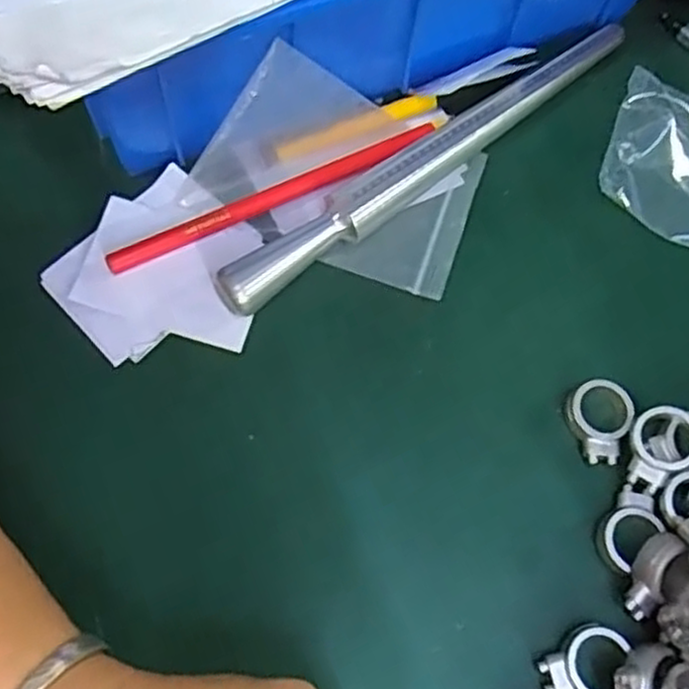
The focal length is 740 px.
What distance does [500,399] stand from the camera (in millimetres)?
308

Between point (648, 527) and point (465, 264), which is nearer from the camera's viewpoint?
point (648, 527)

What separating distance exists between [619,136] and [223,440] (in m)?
0.228

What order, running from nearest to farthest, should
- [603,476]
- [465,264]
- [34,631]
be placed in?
[34,631] < [603,476] < [465,264]

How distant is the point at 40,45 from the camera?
24.8 cm

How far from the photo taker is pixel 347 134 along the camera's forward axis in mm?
338

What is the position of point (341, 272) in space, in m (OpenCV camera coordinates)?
(-0.002, -0.031, 0.323)

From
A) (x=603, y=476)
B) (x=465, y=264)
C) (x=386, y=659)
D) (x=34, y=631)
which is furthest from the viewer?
(x=465, y=264)

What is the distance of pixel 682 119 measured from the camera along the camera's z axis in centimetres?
33.6

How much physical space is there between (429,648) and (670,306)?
0.593 ft

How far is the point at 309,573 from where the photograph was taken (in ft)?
0.901

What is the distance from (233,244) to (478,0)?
0.483 ft

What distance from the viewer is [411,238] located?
332 mm

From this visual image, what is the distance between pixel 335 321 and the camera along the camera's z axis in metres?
0.316

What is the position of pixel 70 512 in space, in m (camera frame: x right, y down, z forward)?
(-0.102, 0.063, 0.275)

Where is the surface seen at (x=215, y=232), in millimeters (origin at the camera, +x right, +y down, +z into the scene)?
(-56, -49, 320)

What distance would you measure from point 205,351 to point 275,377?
0.103 feet

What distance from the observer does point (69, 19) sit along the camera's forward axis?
0.253 metres

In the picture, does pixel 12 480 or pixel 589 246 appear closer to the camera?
pixel 12 480

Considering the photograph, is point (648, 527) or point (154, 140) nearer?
point (648, 527)

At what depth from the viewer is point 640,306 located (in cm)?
32.7

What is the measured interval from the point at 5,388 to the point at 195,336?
0.077 m

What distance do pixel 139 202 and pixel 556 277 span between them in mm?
188
